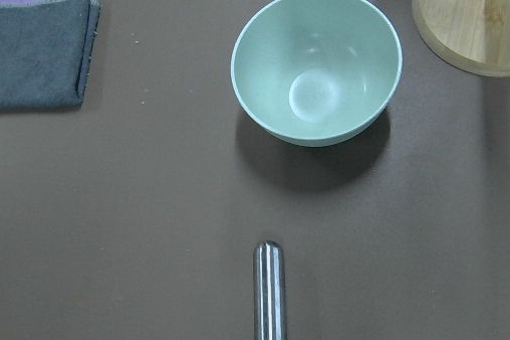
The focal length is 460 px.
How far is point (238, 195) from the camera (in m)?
0.399
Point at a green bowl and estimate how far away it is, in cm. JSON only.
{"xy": [316, 58], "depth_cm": 41.3}
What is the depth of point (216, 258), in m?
0.386
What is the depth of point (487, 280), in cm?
35.8
